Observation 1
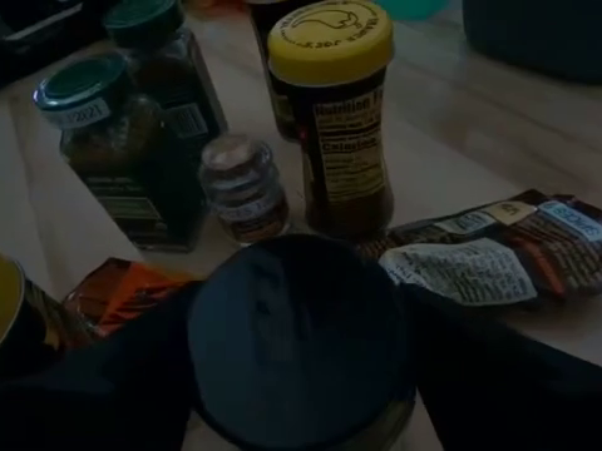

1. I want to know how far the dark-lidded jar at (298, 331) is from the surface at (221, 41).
40.5 cm.
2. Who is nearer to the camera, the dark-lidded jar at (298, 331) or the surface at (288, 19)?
The dark-lidded jar at (298, 331).
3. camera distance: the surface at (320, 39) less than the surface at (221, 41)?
Yes.
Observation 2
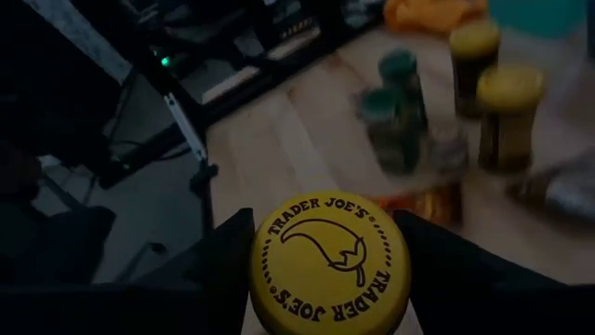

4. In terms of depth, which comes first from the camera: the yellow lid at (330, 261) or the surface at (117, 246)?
The yellow lid at (330, 261).
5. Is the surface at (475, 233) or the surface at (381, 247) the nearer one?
The surface at (381, 247).
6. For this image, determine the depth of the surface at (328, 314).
7.6 cm.
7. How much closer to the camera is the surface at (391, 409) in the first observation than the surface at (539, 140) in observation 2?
25.5 cm.
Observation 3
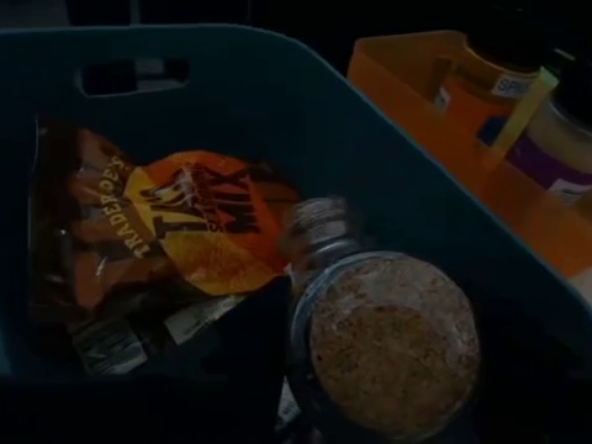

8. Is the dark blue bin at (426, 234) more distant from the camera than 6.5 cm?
Yes.
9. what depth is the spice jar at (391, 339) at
7.1 cm.
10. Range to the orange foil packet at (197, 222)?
15.6 cm.
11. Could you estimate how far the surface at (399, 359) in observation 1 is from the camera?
7.2 cm.
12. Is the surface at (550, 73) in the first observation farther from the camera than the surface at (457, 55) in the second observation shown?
No.
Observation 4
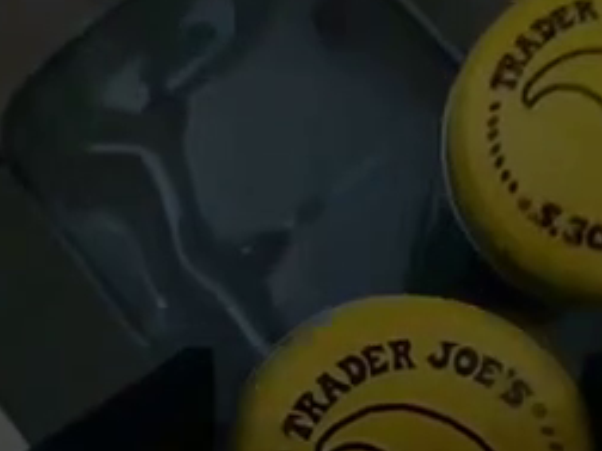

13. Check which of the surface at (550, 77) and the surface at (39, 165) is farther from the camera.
The surface at (39, 165).
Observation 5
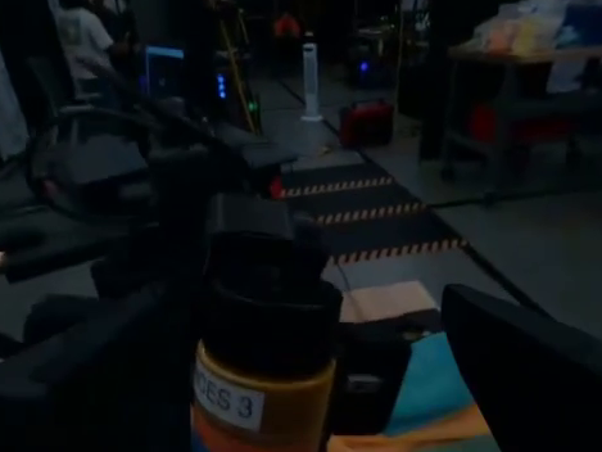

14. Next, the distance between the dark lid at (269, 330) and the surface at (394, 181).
343.4 cm.
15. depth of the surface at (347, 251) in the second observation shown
8.6 cm.
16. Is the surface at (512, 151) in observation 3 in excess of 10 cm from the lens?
Yes.
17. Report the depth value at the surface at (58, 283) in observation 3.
13.0 cm.
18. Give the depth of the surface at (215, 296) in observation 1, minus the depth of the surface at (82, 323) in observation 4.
-14.5 cm.
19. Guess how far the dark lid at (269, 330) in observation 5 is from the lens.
12.1 cm.
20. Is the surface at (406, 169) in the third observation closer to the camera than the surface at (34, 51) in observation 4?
Yes.
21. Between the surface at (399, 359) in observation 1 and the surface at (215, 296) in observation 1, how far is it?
3.7 cm.
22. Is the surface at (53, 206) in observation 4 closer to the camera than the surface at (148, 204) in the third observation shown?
No.
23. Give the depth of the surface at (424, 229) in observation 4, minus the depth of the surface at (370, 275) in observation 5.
-209.7 cm.
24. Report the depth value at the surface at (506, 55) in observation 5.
290.4 cm.
